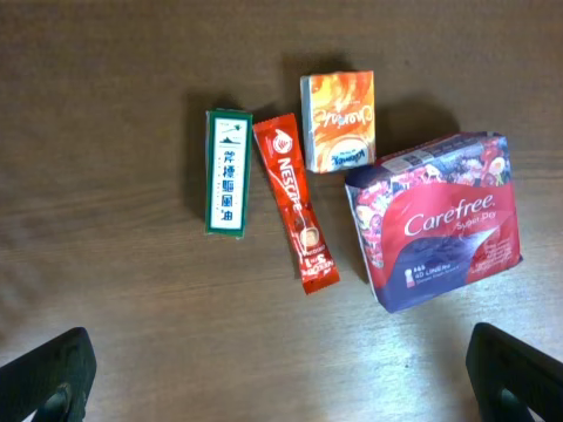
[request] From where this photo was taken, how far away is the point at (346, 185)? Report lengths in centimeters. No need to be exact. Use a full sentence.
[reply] The estimated depth of the point at (346, 185) from the camera is 31 centimeters.
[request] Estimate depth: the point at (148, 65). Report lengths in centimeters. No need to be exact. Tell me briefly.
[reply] The depth of the point at (148, 65) is 29 centimeters.
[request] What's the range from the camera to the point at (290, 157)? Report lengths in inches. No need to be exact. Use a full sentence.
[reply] Seen from the camera, the point at (290, 157) lies at a depth of 12 inches.
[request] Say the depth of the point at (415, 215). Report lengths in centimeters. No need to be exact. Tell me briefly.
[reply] The depth of the point at (415, 215) is 29 centimeters.
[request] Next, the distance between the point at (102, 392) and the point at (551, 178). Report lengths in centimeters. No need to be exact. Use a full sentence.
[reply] The actual distance between the point at (102, 392) and the point at (551, 178) is close to 47 centimeters.
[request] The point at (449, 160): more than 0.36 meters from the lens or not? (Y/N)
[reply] N
